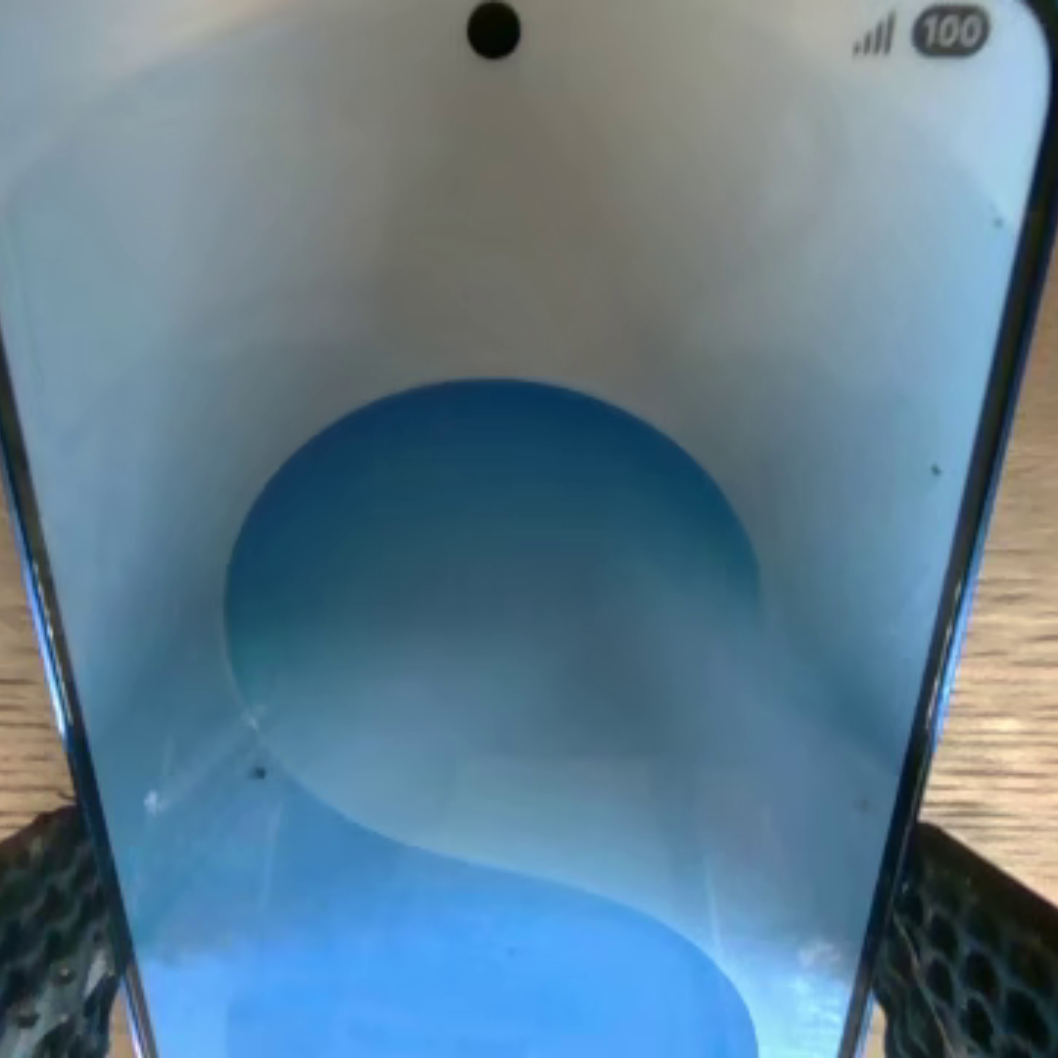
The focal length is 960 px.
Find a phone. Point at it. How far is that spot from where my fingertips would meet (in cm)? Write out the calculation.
Where the fingertips would meet: at (507, 868), depth ≈ 9.5 cm
Phone: at (504, 298), depth ≈ 6.7 cm
Forward = object depth - fingertip depth = 6.7 - 9.5 = -2.8 cm
Right of the fingertips ≈ 0.0 cm
Down from the fingertips ≈ -5.0 cm
Distance = √(forward² + right² + down²) = √((-2.8)² + 0.0² + (-5.0)²) = 5.7 cm
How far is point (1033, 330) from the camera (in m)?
0.09
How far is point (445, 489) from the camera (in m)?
0.07
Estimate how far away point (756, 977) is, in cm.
9.0
